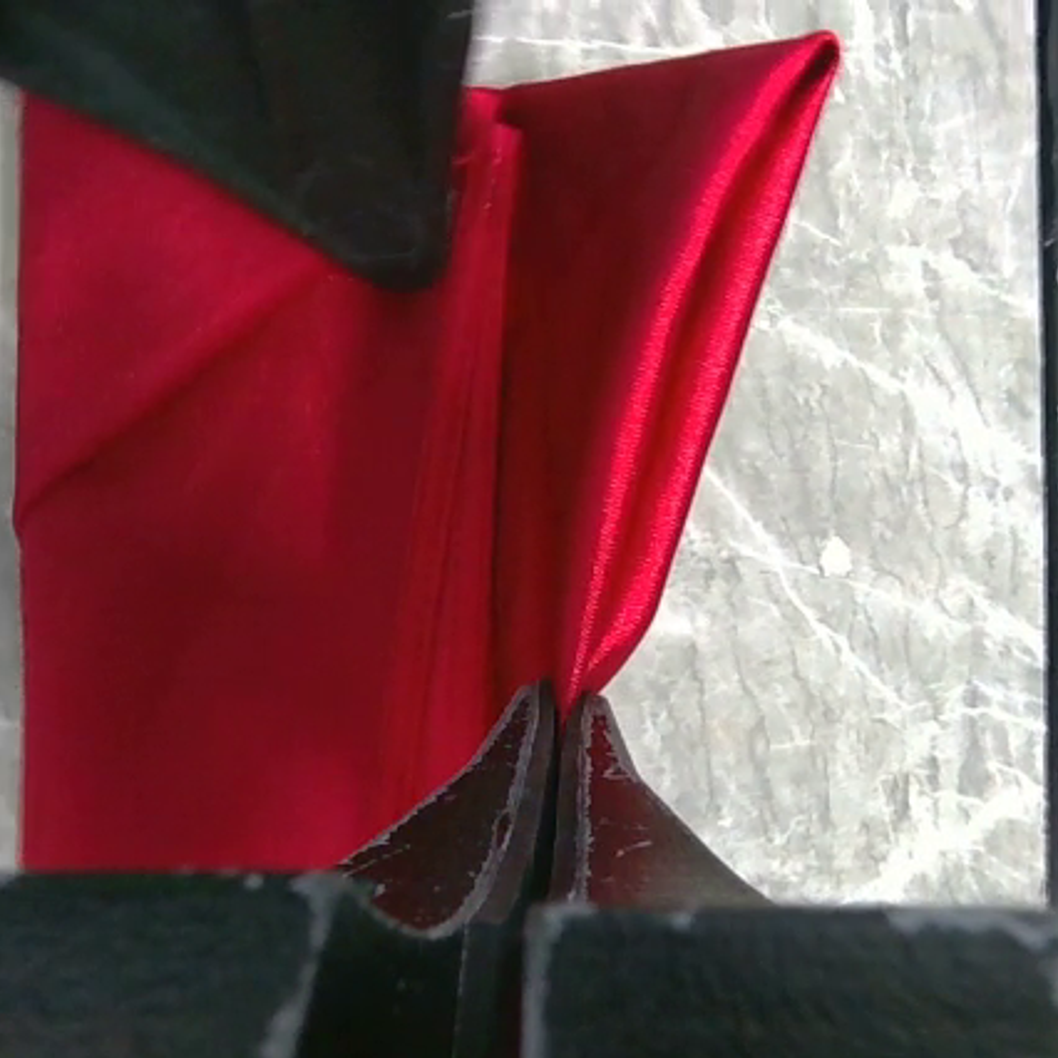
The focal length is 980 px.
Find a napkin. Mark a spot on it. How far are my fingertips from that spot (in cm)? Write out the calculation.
Where the fingertips would meet: at (569, 718), depth ≈ 14.9 cm
Napkin: at (239, 622), depth ≈ 16.8 cm
Ahead = object depth - fingertip depth = 16.8 - 14.9 = 1.9 cm
Right of the fingertips ≈ -5.8 cm
Down from the fingertips ≈ -1.4 cm
Straight-line distance = √(ahead² + right² + down²) = √(1.9² + (-5.8)² + (-1.4)²) = 6.3 cm
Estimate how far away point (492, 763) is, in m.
0.111
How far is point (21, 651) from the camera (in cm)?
16.6
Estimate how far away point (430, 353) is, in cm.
16.9
